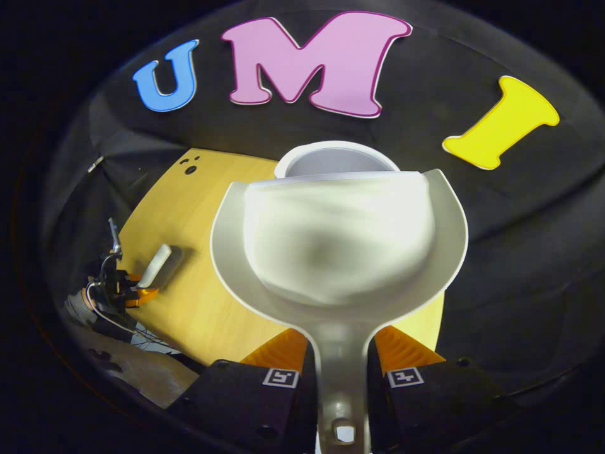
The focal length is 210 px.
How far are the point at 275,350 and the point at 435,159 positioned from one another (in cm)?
52.3

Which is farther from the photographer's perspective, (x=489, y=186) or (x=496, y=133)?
(x=489, y=186)

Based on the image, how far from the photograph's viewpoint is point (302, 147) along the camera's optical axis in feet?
1.26

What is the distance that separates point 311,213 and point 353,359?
5.34 inches

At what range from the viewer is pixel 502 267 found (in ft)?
1.40

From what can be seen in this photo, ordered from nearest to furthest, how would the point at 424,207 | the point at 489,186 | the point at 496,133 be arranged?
the point at 424,207, the point at 496,133, the point at 489,186

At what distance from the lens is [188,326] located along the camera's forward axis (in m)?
0.41

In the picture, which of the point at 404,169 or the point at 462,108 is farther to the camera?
the point at 404,169

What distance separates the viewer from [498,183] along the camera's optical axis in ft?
1.10

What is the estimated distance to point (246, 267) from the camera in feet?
0.55

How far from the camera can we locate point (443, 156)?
0.37m

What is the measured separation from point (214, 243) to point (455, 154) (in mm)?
506

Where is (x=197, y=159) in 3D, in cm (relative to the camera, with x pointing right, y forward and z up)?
(-46.8, 74.7, 32.6)

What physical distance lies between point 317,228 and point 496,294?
0.75 metres

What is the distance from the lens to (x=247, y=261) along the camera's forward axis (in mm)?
174

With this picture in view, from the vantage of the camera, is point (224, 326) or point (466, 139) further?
point (224, 326)

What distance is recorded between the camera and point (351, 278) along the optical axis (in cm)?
15.6

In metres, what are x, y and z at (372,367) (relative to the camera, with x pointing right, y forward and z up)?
(0.030, 0.073, -0.079)

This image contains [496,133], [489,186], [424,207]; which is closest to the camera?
[424,207]

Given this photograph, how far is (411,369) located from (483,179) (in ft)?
1.85

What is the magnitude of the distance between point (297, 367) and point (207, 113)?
680mm

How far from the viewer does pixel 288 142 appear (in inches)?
21.33

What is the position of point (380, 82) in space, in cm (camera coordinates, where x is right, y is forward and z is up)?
(12.6, 26.4, 31.0)
